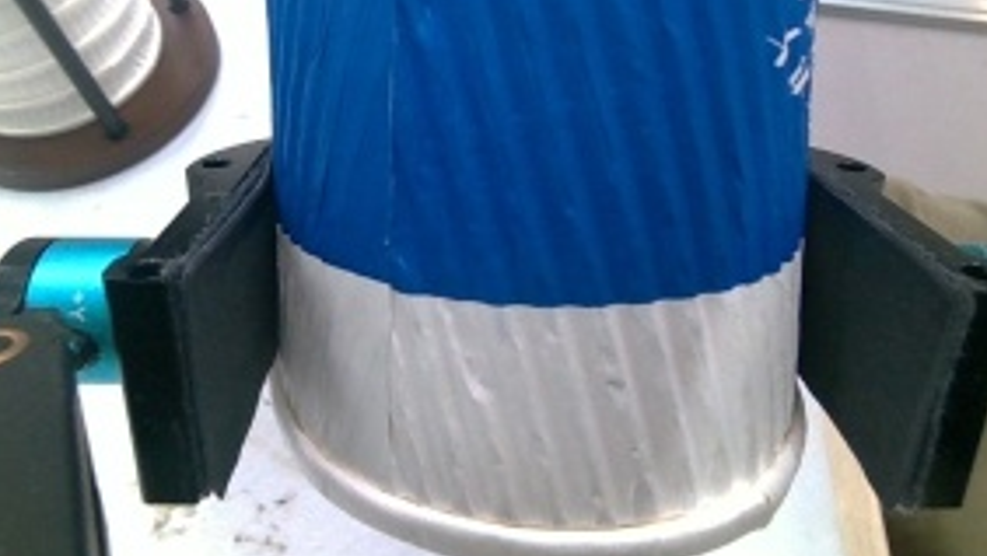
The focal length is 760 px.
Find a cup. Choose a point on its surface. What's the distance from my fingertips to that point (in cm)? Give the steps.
Where the fingertips would meet: pixel (520, 235), depth: about 11.4 cm
Cup: pixel (537, 29), depth: about 6.3 cm
Ahead = object depth - fingertip depth = 6.3 - 11.4 = -5.1 cm
Right of the fingertips: about -0.3 cm
Down from the fingertips: about -2.0 cm
Straight-line distance = sqrt(ahead^2 + right^2 + down^2) = sqrt((-5.1)^2 + (-0.3)^2 + (-2.0)^2) = 5.5 cm
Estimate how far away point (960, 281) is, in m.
0.069
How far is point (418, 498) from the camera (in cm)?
7.5
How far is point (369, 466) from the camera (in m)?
0.077
